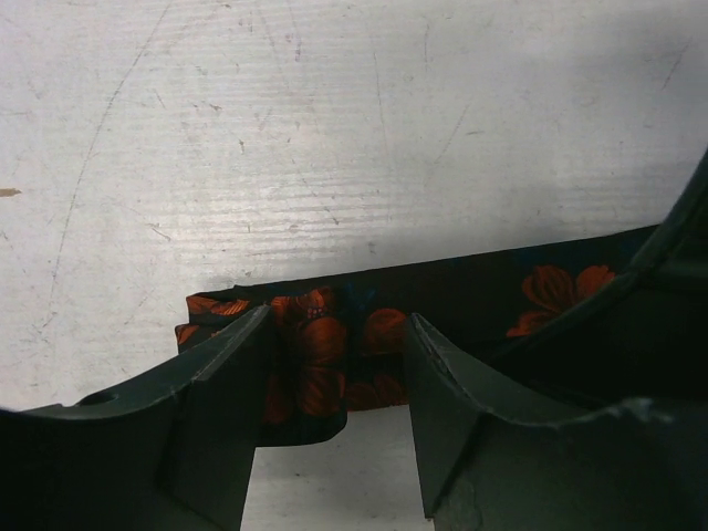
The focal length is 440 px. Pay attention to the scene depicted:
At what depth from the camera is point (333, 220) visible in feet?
0.557

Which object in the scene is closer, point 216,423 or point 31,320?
point 216,423

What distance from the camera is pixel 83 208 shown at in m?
0.170

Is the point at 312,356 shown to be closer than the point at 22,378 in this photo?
Yes

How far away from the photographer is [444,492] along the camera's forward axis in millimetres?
86

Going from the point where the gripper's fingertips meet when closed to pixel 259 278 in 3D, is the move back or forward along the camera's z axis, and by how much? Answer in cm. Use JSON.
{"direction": "forward", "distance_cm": 2.1}

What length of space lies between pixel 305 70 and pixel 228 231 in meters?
0.069

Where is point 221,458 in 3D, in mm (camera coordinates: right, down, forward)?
(-29, 42, 97)

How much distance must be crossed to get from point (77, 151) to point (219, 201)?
6.0 centimetres

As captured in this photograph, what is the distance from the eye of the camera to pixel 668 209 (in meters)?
0.169

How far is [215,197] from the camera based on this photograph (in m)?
0.170

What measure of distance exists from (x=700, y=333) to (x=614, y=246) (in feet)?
0.278

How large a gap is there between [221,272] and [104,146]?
0.068m

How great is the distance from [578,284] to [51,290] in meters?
0.203

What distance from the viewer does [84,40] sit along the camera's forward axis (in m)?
0.168

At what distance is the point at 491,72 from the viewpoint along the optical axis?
0.167 metres

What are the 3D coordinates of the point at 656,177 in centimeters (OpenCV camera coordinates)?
(11.9, -3.6, 16.8)

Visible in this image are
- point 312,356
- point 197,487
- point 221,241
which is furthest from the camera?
point 221,241

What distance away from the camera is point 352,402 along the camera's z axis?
0.545 ft

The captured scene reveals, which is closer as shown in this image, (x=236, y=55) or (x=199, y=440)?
(x=199, y=440)

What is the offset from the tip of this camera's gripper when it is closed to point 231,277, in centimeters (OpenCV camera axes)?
(-4.2, -1.5, 2.1)

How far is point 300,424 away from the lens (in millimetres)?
151

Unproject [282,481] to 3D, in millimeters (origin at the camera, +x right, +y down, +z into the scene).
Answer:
(-28, 85, 173)

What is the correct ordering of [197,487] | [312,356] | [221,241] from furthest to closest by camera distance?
[221,241], [312,356], [197,487]

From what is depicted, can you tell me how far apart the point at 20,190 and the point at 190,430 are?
0.489 feet

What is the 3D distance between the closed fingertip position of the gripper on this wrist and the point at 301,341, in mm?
14

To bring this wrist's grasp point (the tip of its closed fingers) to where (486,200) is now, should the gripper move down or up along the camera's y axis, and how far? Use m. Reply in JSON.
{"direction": "up", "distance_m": 0.044}
